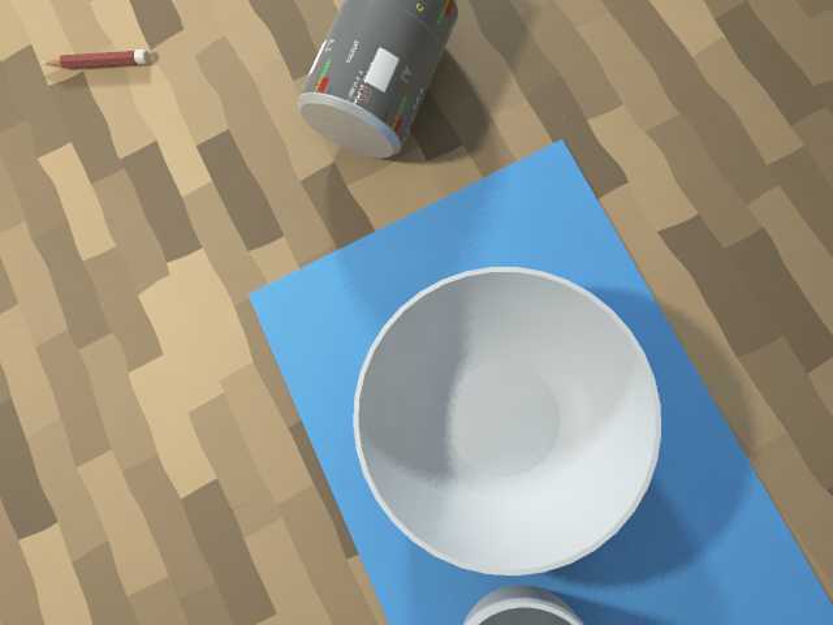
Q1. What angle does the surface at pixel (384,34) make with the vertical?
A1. Approximately 73 degrees

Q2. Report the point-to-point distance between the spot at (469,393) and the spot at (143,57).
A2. Approximately 347 millimeters

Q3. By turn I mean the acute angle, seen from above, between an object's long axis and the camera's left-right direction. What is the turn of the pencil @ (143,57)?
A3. Approximately 0 degrees

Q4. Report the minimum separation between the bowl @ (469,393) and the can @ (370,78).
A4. Approximately 102 millimeters

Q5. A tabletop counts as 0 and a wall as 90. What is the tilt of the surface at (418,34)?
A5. Approximately 47 degrees

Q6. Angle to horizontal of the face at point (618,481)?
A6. Approximately 61 degrees

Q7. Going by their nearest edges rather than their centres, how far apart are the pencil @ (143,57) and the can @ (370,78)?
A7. Approximately 146 millimeters

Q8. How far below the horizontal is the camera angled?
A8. Approximately 77 degrees

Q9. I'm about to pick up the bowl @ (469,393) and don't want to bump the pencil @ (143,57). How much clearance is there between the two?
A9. Approximately 291 millimeters

